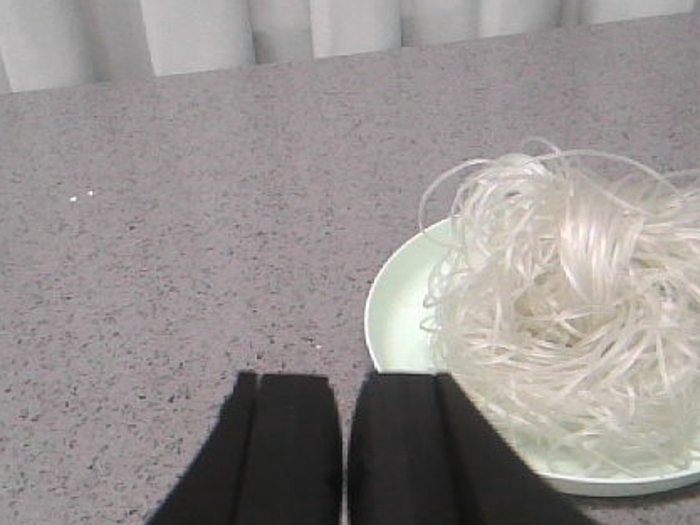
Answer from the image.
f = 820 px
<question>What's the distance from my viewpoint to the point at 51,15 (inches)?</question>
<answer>That's 25.6 inches.</answer>
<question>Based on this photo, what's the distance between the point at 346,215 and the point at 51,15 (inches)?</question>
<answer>About 13.1 inches apart.</answer>
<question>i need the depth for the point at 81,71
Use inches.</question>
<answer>Depth: 26.8 inches.</answer>
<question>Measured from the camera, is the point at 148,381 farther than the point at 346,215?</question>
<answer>no</answer>
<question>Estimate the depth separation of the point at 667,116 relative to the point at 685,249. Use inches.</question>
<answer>Something like 9.2 inches.</answer>
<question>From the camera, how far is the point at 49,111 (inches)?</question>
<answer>24.9 inches, roughly.</answer>
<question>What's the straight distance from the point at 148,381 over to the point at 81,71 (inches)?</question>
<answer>It comes to 15.3 inches.</answer>
